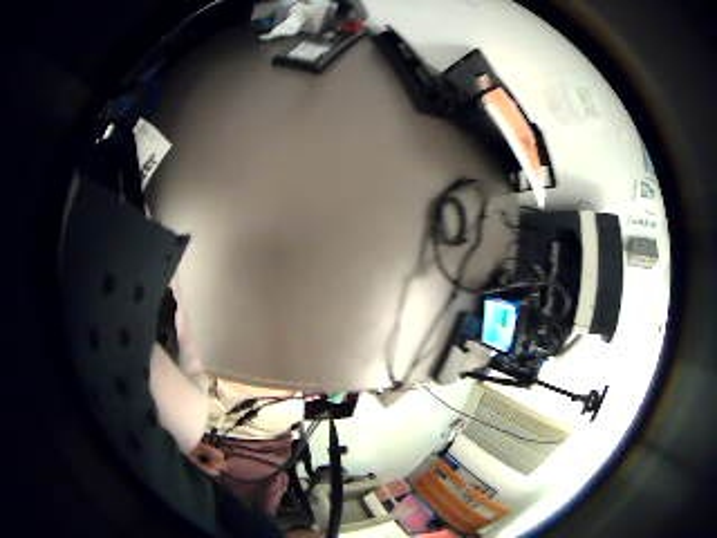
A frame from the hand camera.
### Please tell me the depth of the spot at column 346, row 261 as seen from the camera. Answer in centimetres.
20 cm

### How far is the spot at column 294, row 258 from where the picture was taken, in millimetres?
177 mm

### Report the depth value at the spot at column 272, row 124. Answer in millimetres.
154 mm

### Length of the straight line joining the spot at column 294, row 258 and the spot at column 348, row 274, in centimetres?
6 cm

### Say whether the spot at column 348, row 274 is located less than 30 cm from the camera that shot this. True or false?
True

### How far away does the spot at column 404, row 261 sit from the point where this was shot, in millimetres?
230 mm

